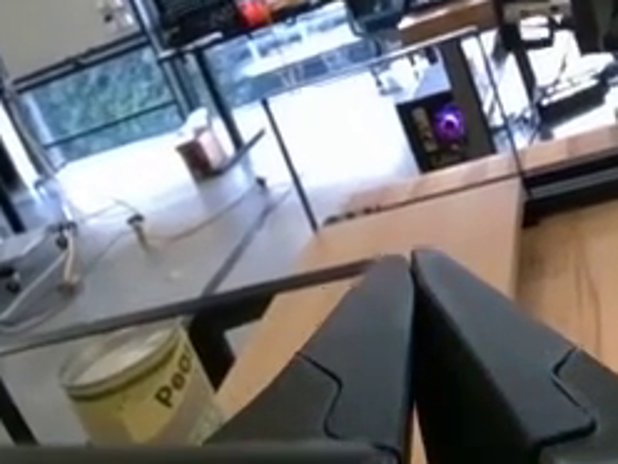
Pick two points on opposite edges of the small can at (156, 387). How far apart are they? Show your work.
Real span ≈ 6.4 cm
Edges: (78, 415), (203, 371)
Span in pixels = √((203 - 78)² + (415 - 371)²) = 133 px
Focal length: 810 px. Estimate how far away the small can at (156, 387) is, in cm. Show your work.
Distance = focal length · real span / span in pixels = 810 · 6.4 / 133 = 39.0 cm
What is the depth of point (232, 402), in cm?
52.0
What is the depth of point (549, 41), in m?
0.548
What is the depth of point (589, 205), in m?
0.702
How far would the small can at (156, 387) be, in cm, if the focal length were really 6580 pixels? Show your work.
Distance = focal length · real span / span in pixels = 6580 · 6.4 / 133 = 316.6 cm
